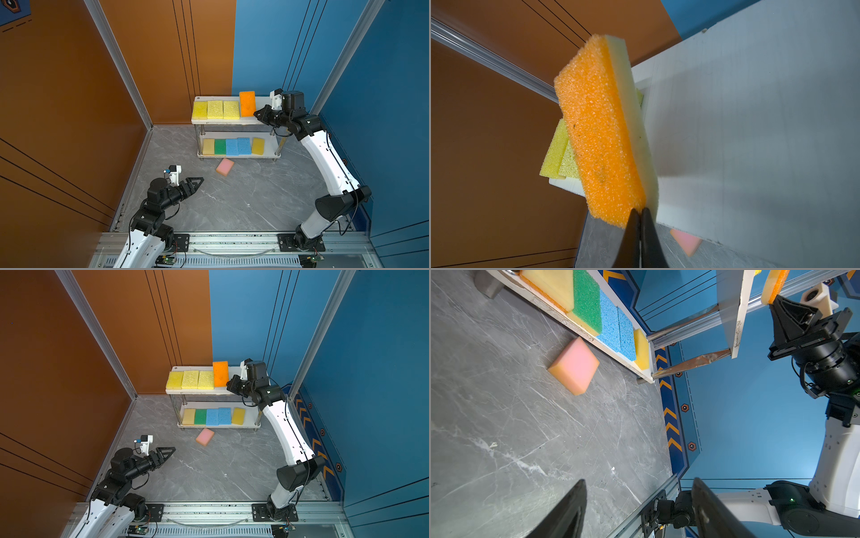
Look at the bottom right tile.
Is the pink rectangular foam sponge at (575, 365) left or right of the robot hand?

left

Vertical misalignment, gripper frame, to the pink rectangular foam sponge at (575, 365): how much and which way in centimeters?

up: 1.3

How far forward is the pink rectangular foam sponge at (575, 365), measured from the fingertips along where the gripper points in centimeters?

23.8

